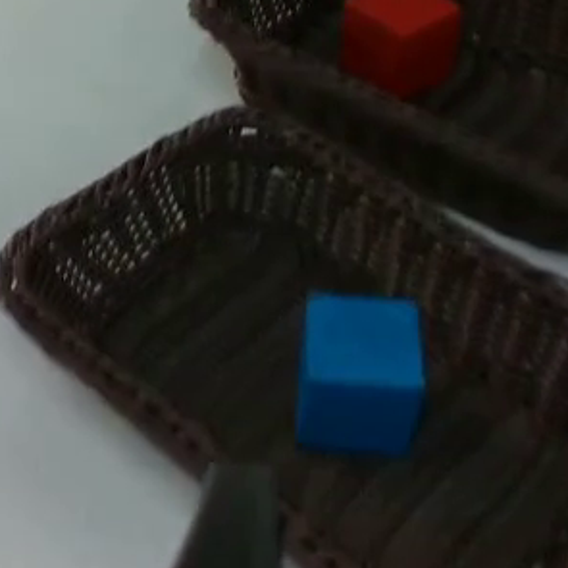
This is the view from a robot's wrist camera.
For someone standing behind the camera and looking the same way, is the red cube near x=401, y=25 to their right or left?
right
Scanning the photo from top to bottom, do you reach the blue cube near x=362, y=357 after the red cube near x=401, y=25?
yes
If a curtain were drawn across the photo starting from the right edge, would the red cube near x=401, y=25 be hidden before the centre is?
yes
